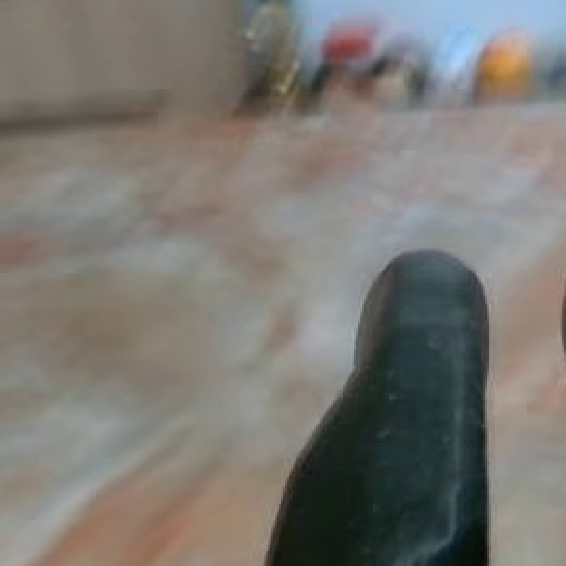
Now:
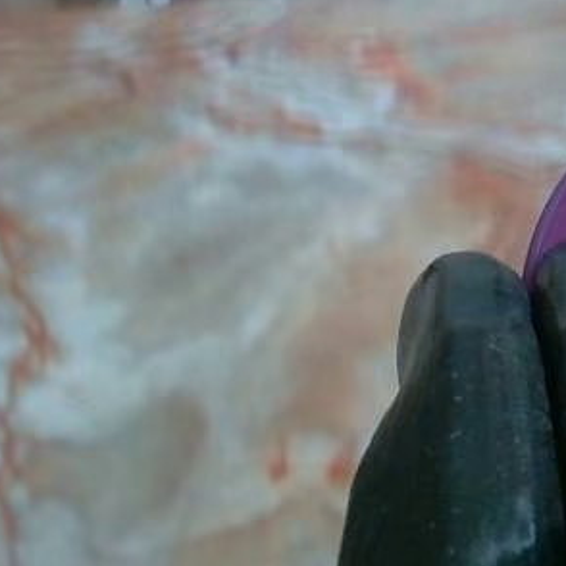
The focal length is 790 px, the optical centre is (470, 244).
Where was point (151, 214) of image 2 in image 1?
[348, 250]
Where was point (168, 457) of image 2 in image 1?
hidden
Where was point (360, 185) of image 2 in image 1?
[515, 234]
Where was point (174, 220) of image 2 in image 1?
[367, 254]
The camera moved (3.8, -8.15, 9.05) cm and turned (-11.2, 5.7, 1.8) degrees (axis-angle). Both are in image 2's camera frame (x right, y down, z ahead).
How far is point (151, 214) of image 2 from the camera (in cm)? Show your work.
Match in image 1: (348, 250)
Lens distortion: small
Without the rotation = (348, 250) rotated by (11.2, -5.7, -1.8) degrees = (261, 97)
Shift in y = 97 - 214 = -117 px
Pixels from centre = 97 - 244 = -147 px
Depth = (focal length * move down - pixels from centre * move ahead) / shift = (790 * (-8.15) - (-147) * 9.05) / (-117) = (-6438.5 - (-1330.35)) / (-117) = -5108.15 / (-117) = 43.7 cm
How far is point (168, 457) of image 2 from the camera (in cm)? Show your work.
Match in image 1: hidden, so can't triangulate
Estimated depth ~ 30.0 cm
